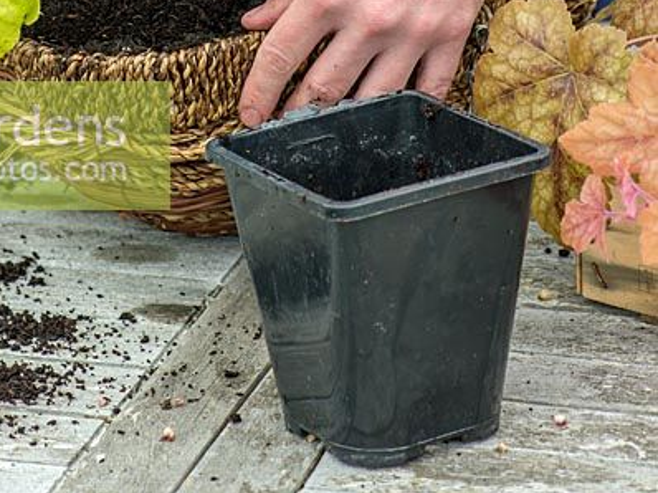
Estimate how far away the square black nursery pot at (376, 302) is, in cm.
227.4
